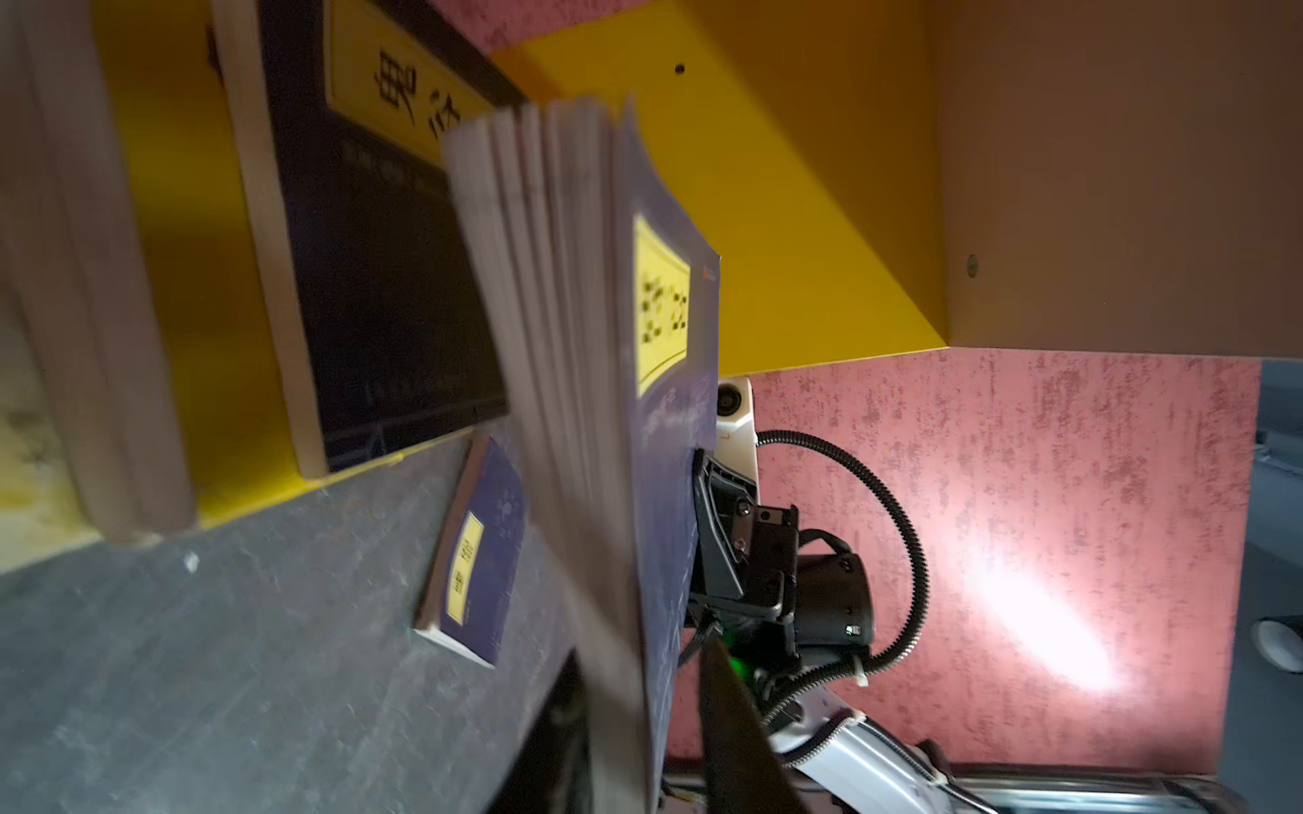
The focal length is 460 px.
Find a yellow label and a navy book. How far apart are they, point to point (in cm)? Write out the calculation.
Yellow label: at (472, 530), depth ≈ 45.3 cm
Navy book: at (472, 572), depth ≈ 44.6 cm
Offset in the image plane ≈ 3.7 cm
Depth offset = 45.3 - 44.6 = 0.7 cm
Total distance = √(offset in the image plane² + depth offset²) = √(3.7² + 0.7²) = 3.8 cm
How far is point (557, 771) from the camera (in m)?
0.063
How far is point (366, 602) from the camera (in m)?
0.339
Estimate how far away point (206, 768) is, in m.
0.233
